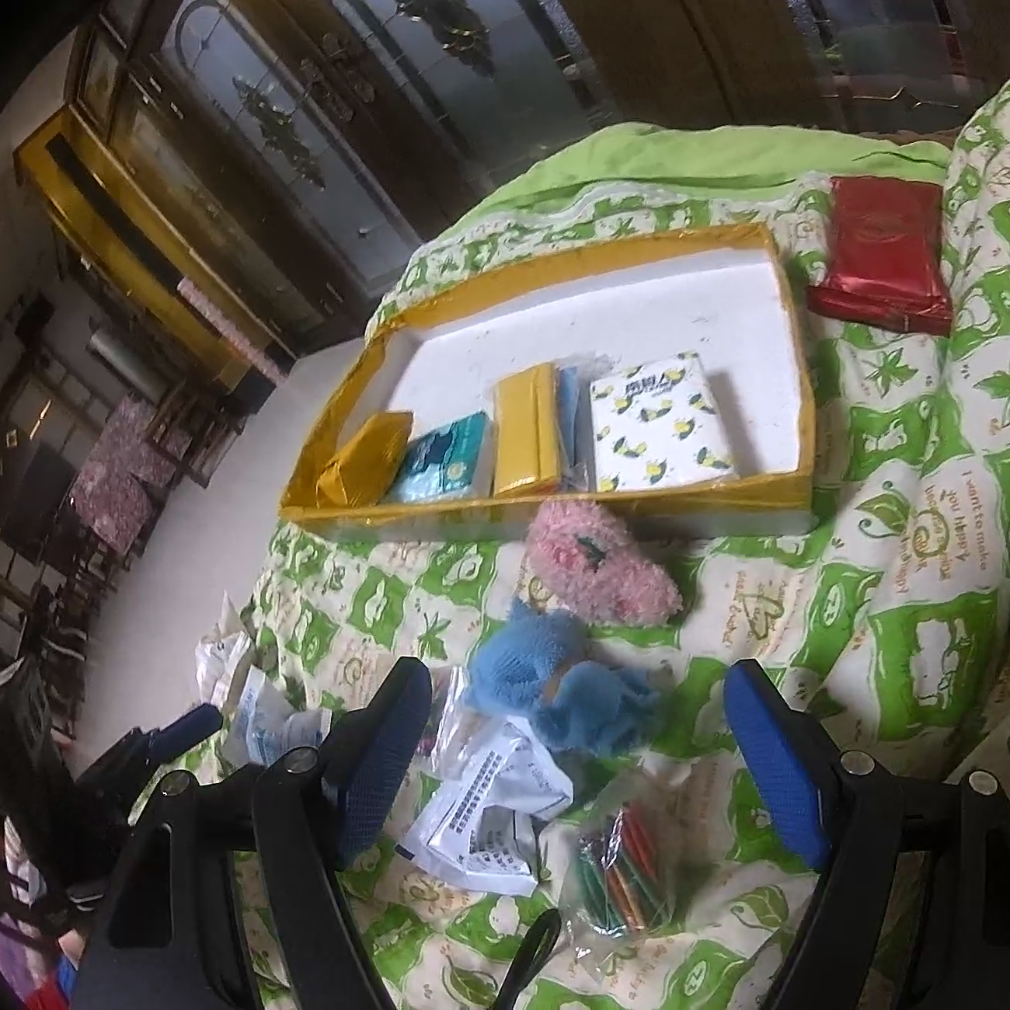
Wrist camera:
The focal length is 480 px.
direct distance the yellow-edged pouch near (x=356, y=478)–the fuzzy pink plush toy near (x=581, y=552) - 0.14 meters
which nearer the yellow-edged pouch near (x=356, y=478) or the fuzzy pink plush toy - the fuzzy pink plush toy
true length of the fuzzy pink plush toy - 0.06 meters
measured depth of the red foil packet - 0.18 meters
